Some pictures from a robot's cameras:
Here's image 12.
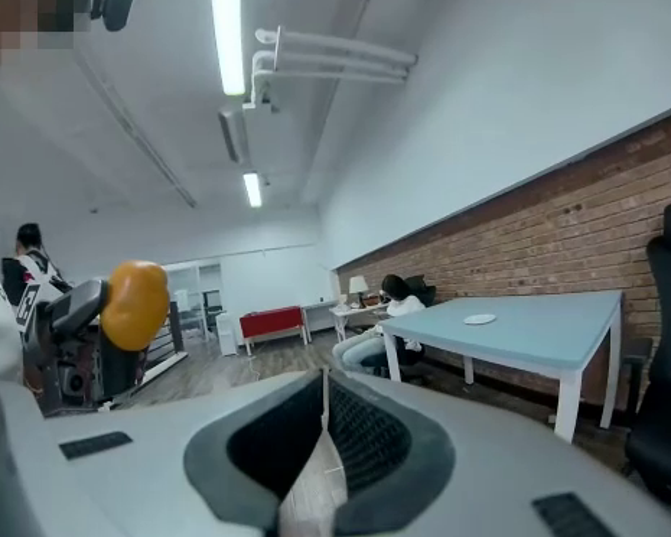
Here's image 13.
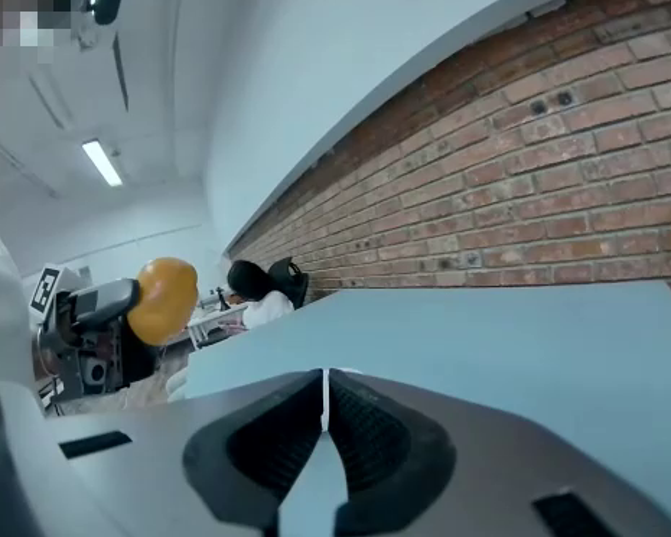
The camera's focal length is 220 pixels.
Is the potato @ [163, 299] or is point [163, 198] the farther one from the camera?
point [163, 198]
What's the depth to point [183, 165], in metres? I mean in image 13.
3.18
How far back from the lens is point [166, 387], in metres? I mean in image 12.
2.38
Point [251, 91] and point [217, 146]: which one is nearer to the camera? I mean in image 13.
point [251, 91]
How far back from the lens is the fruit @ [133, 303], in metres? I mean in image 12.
0.16
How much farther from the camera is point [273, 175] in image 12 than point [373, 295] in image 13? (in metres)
2.90
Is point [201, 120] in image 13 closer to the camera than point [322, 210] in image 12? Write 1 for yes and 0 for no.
1
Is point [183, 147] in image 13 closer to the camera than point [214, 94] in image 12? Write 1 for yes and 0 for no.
0
